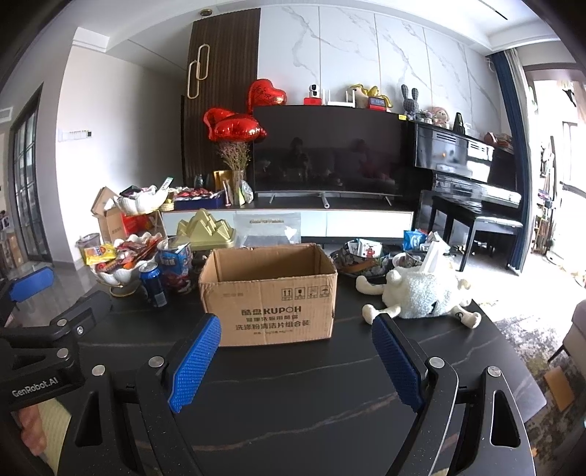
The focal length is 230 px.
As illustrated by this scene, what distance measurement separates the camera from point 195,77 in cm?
134.4

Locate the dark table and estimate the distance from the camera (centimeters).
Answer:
[293, 395], 31.5 centimeters

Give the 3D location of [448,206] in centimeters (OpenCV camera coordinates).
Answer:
(133.1, -40.0, 163.6)

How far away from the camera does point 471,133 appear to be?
141.1 centimetres

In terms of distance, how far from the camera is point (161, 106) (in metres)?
2.49

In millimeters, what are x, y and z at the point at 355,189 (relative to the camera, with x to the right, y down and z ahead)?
(479, -512, 1764)

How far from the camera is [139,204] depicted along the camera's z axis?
1.731 ft

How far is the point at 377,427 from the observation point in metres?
0.25

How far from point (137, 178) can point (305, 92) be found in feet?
7.77

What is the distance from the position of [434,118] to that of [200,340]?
7.219ft

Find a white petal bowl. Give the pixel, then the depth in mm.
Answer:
[121, 262], 497 mm

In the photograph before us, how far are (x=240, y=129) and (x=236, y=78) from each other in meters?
0.67

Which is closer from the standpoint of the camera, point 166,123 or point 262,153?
point 262,153

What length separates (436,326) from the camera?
440mm

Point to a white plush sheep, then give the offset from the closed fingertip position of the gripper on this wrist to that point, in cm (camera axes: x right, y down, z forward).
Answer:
(421, 289), offset (27.5, 4.5, 31.4)

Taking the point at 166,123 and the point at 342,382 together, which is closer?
the point at 342,382

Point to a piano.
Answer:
(472, 175)

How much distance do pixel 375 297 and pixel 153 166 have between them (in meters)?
3.40

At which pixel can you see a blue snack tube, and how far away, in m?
[175, 265], 0.522 m

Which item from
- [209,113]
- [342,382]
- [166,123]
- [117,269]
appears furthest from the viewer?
[166,123]

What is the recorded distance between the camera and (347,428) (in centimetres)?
25.2

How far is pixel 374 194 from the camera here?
69.95 inches

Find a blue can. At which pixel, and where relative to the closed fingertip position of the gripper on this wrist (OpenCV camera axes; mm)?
(154, 286), offset (-349, 46, 338)
